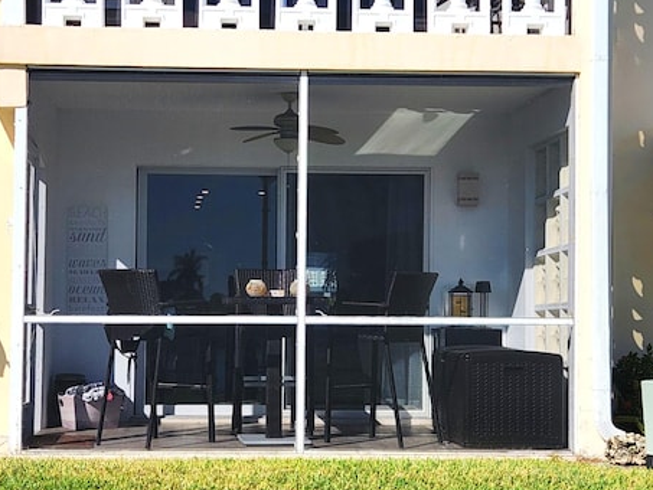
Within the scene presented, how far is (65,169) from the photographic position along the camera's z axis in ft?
35.7

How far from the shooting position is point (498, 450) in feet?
30.9

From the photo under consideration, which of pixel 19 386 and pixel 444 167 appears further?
pixel 444 167

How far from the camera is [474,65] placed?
9.23 metres

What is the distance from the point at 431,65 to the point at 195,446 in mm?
3545

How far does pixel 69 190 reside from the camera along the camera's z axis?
1101 centimetres

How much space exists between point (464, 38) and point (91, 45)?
9.48 feet

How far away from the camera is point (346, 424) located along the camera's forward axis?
9592mm

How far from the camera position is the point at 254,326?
9.39 metres

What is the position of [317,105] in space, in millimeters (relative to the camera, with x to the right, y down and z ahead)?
(-75, -1189, 10089)

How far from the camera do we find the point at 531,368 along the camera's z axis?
940 centimetres

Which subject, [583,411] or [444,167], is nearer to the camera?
[583,411]

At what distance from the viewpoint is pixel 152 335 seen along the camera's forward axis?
9.39m

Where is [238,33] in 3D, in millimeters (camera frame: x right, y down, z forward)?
(-681, -1634, 9116)

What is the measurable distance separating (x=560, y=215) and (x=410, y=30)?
1971mm

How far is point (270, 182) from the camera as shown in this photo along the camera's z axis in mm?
11206

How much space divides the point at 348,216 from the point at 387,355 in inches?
62.3

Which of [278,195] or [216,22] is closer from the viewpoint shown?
[216,22]

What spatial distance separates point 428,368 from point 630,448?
1.73 m

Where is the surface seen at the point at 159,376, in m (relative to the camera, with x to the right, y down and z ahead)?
(-1.35, 1.07, 9.47)

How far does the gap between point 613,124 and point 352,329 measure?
3.45 meters
